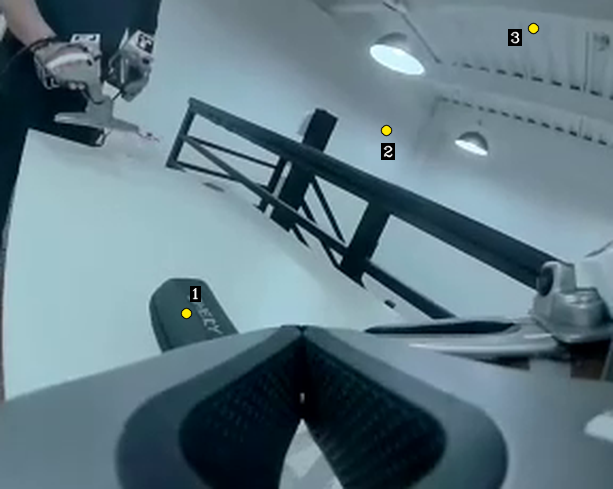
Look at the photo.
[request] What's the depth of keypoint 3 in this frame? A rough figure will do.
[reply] Approx. 211 centimetres
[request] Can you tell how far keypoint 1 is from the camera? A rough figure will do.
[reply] Approx. 27 centimetres
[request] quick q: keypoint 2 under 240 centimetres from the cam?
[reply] No
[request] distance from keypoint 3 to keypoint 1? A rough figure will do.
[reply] Approx. 344 centimetres
